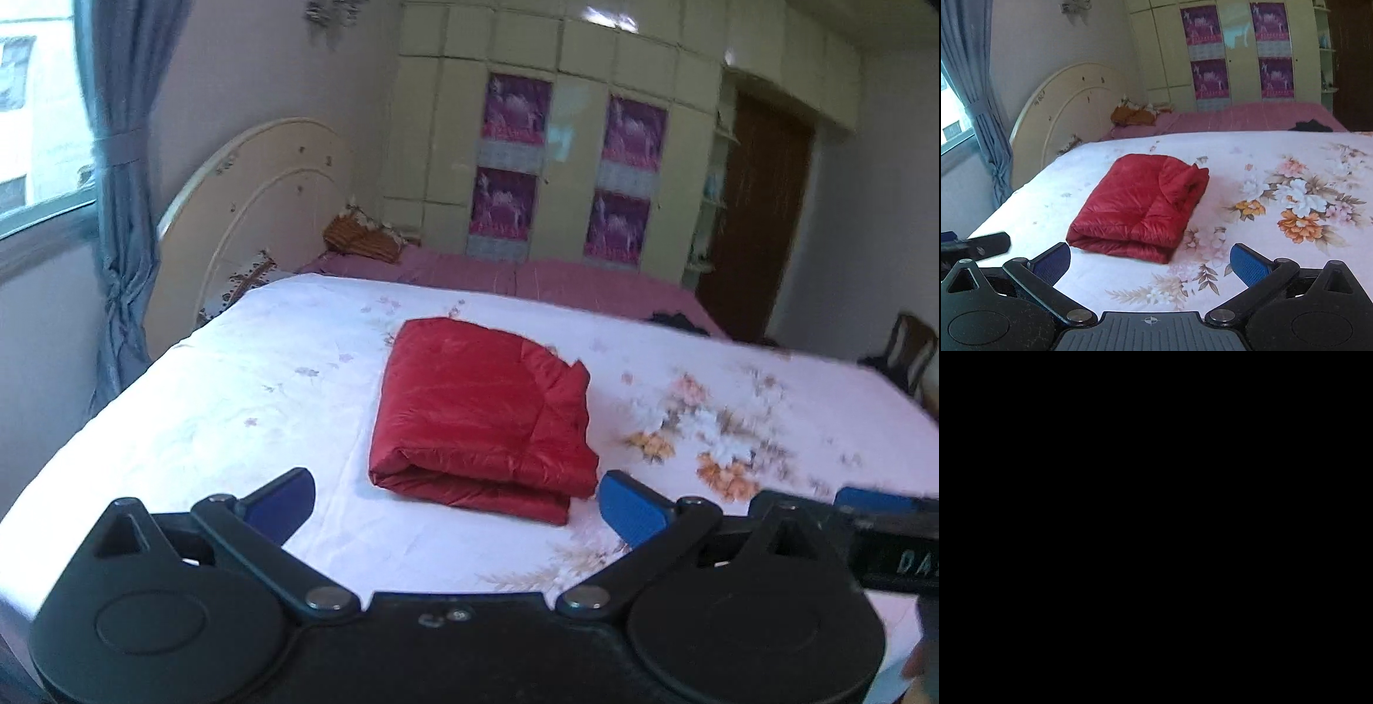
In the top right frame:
point column 1090, row 53 depth estimate: 1.76 m
true distance the wardrobe at column 1233, row 42 to the pink-covered bed at column 1233, row 117: 1.04 m
the pink-covered bed at column 1233, row 117 or the wardrobe at column 1233, row 42 farther away: The wardrobe
distance camera to point column 1019, row 108: 1.16 m
point column 1336, row 48 farther than point column 1122, row 181 by: 1.59 m
